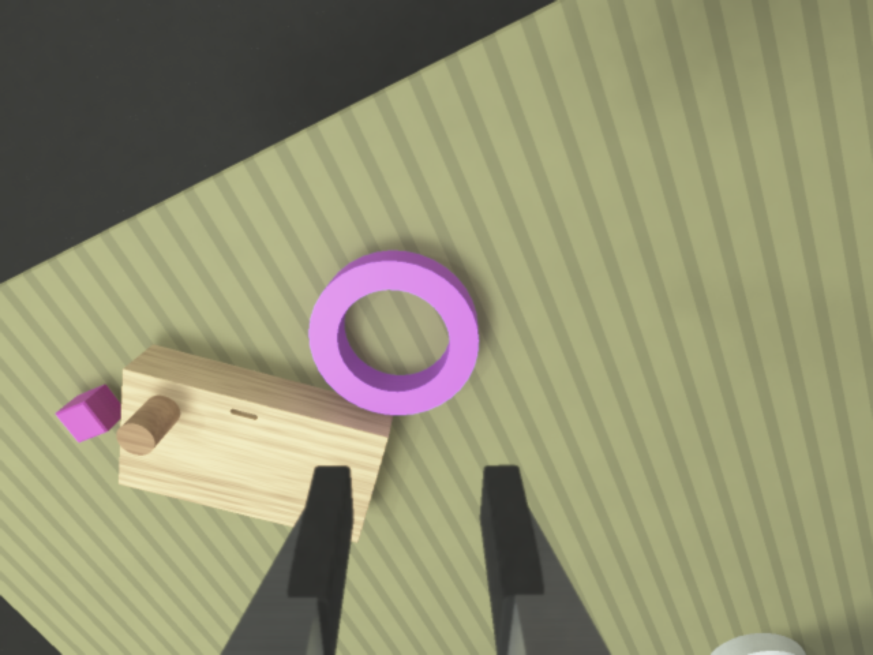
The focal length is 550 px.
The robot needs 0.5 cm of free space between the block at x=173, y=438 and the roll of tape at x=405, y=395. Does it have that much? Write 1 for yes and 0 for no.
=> 1
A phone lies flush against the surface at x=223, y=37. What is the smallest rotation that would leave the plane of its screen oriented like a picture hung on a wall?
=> 90°
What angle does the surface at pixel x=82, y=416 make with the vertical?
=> 89°
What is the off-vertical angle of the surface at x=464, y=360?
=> 90°
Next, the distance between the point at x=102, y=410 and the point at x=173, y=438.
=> 6.6 cm
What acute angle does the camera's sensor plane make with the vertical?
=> 66°
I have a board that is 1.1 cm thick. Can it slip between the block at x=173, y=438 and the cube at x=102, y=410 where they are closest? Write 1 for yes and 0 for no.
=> 1
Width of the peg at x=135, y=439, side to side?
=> 2.5 cm
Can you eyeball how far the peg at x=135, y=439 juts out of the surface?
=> 3.4 cm
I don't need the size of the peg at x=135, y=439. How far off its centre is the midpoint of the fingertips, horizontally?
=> 22.6 cm
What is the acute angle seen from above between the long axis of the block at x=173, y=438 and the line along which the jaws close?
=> 14°
